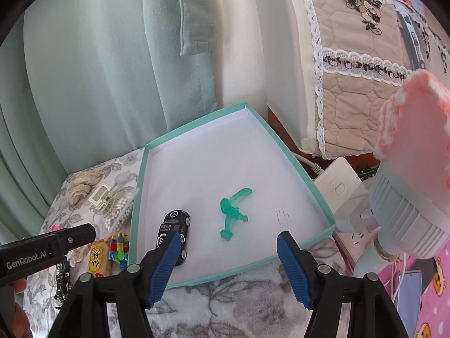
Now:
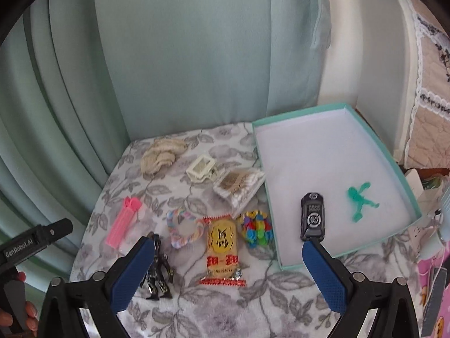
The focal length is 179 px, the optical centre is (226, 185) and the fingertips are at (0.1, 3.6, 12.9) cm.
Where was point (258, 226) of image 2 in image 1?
[117, 248]
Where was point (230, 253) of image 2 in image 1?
[99, 272]
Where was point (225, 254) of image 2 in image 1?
[95, 272]
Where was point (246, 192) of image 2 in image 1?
[116, 216]
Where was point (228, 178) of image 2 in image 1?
[109, 203]
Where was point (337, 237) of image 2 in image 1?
[201, 260]
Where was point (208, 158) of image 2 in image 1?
[105, 186]
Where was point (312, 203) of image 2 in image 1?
[167, 222]
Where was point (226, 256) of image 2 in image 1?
[96, 274]
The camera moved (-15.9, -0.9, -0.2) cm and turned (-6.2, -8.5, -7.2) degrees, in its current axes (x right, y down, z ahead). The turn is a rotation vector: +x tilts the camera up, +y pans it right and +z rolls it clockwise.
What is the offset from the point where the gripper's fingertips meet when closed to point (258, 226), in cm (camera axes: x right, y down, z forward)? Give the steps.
In image 1: (117, 248)
Lens distortion: too large to triangulate
Depth ≈ 21.8 cm
Right of the camera = (x − centre x) × depth ÷ focal length = (258 − 226) × 21.8 ÷ 179 = 3.9 cm
Down from the camera = (y − centre y) × depth ÷ focal length = (226 − 185) × 21.8 ÷ 179 = 5.0 cm
Offset = (right, down, depth) − fingertips = (3.9, 5.0, 21.8) − (0.1, 3.6, 12.9) = (3.8, 1.4, 8.9) cm
Would the fingertips close on that exact spot? no
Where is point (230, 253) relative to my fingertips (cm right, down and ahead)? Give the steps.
In image 1: (99, 272)
Lens distortion: too large to triangulate
Depth ≈ 20.8 cm
Right of the camera ≈ 0.5 cm
Down from the camera ≈ 8.3 cm
Offset = (right, down, depth) − fingertips = (0.5, 8.3, 20.8) − (0.1, 3.6, 12.9) = (0.4, 4.7, 7.9) cm
Would the fingertips close on that exact spot? no
